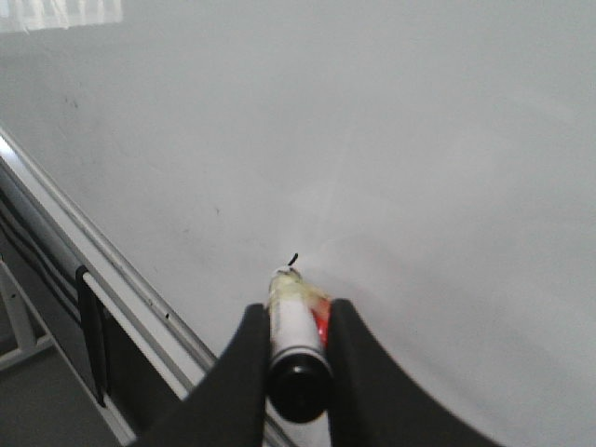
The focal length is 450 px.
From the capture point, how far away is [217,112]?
0.227 meters

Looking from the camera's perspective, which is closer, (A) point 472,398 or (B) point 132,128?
(A) point 472,398

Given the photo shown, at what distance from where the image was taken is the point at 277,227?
22.5 centimetres

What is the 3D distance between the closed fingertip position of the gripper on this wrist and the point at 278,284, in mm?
48

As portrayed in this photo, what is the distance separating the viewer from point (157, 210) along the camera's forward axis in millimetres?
312

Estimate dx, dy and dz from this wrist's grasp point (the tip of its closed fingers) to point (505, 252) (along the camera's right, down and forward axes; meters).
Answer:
(0.064, -0.019, 0.030)

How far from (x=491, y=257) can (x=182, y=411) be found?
11.5cm

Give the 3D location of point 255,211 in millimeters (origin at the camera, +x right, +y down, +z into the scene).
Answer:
(-24, -1, 233)

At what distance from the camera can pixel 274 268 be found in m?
0.238

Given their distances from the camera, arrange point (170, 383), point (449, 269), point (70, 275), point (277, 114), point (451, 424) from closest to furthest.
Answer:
1. point (451, 424)
2. point (449, 269)
3. point (277, 114)
4. point (170, 383)
5. point (70, 275)

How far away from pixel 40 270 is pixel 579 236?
2.179 ft

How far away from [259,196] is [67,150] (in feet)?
0.838

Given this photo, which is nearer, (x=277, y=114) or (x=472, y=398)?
(x=472, y=398)

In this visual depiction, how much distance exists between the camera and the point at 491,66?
13.2 centimetres

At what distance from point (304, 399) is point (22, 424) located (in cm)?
124.9

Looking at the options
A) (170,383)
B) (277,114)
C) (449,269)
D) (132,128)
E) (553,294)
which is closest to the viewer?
(553,294)

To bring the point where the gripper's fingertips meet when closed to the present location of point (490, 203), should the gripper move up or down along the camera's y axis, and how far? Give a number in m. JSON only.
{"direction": "up", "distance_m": 0.035}

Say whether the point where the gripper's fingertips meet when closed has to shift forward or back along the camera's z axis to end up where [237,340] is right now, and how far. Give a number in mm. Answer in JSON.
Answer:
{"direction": "back", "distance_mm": 25}

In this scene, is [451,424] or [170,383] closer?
[451,424]

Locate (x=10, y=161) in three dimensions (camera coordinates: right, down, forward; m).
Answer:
(-0.351, -0.063, 0.555)

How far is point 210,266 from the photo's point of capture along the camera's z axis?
28.6 cm

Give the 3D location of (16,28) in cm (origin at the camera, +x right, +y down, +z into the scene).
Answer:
(-24.7, -16.0, 39.7)

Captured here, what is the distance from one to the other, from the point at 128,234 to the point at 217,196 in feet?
0.479

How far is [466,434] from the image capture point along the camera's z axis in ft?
0.205

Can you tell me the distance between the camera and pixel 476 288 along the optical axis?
6.22 inches

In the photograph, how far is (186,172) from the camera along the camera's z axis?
26.8 centimetres

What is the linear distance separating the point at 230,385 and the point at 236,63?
0.163m
